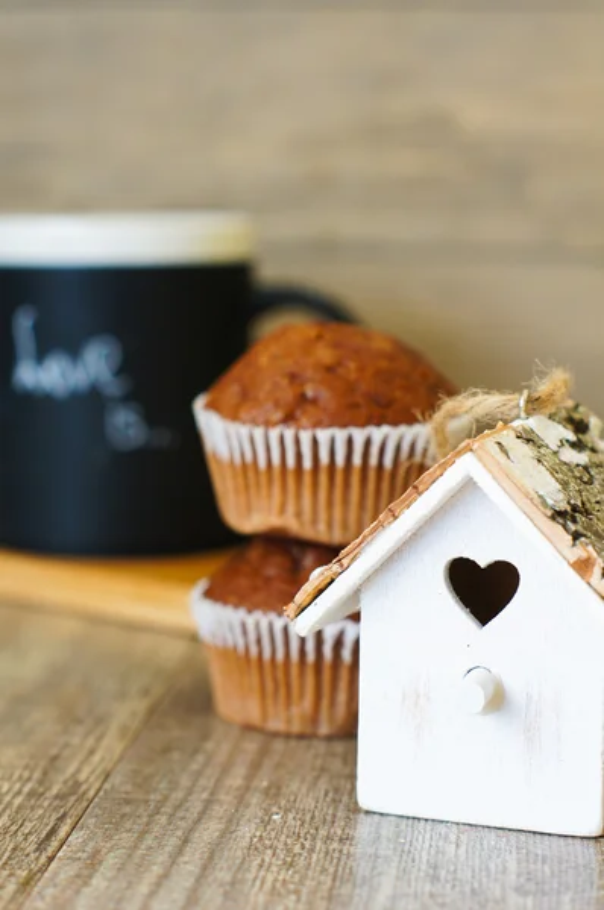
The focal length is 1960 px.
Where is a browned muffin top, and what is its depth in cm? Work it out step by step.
Location: (328, 378)
Edge pixels: (210, 390), (443, 378)
Size in pixels = √((443 − 210)² + (390 − 378)²) = 233 px
Physical size ≈ 6.0 cm
Depth = focal length × physical size / size in pixels = 1960 × 6.0 / 233 = 50.5 cm
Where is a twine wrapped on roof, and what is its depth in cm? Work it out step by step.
Location: (495, 408)
Edge pixels: (433, 431), (571, 382)
Size in pixels = √((571 − 433)² + (431 − 382)²) = 146 px
Physical size ≈ 3.5 cm
Depth = focal length × physical size / size in pixels = 1960 × 3.5 / 146 = 47.0 cm
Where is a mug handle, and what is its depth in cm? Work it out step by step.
Location: (298, 299)
Edge pixels: (252, 294), (352, 316)
Size in pixels = √((352 − 252)² + (316 − 294)²) = 102 px
Physical size ≈ 3.3 cm
Depth = focal length × physical size / size in pixels = 1960 × 3.3 / 102 = 63.4 cm
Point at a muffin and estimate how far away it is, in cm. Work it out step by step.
Location: (319, 429)
Edge pixels: (216, 490), (431, 366)
Size in pixels = √((431 − 216)² + (490 − 366)²) = 248 px
Physical size ≈ 6.4 cm
Depth = focal length × physical size / size in pixels = 1960 × 6.4 / 248 = 50.6 cm
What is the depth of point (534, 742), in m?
0.45
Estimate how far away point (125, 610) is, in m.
0.62
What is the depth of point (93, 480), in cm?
63.4
